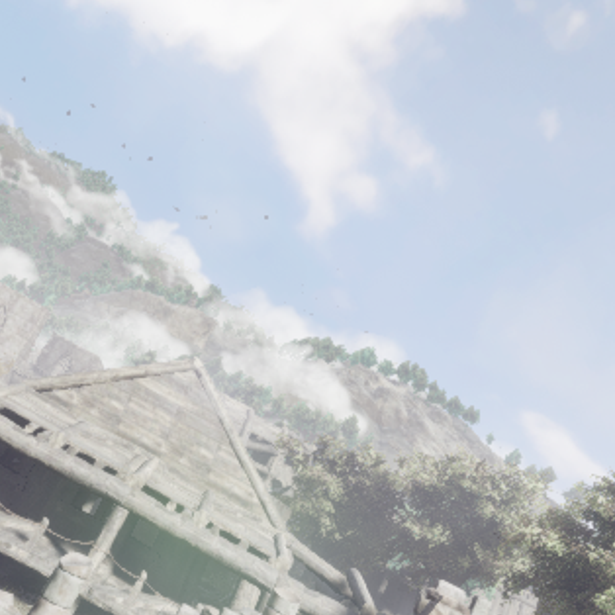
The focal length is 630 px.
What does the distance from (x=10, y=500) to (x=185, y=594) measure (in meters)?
5.41

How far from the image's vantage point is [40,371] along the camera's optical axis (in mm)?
65855

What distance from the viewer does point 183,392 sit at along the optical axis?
1841 centimetres

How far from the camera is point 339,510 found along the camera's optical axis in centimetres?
2971

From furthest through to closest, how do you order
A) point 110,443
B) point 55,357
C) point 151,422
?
point 55,357 > point 151,422 > point 110,443

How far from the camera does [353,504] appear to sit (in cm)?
2868

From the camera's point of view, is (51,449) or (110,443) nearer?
(51,449)

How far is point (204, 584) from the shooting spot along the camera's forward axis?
21.6 metres

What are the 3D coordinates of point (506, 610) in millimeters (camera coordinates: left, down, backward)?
(-12294, 19507, -42934)

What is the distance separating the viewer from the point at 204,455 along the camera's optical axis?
59.2 ft

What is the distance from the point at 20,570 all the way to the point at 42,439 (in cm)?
389

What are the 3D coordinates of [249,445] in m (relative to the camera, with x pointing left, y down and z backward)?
(3.77, 8.39, -37.81)

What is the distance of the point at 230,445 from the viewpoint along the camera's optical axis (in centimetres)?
1823

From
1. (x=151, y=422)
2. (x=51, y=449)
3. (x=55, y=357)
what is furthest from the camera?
(x=55, y=357)

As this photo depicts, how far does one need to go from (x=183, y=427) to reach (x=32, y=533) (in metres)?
4.93

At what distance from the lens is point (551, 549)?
16337mm

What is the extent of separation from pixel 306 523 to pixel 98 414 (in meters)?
14.0

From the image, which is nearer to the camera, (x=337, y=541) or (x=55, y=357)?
(x=337, y=541)

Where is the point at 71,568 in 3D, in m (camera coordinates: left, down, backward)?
(3.98, 4.38, -10.07)

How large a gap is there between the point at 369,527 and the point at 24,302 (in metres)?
31.3

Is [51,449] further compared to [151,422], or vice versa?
[151,422]

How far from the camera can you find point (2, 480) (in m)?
16.5

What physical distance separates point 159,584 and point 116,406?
16.5 ft
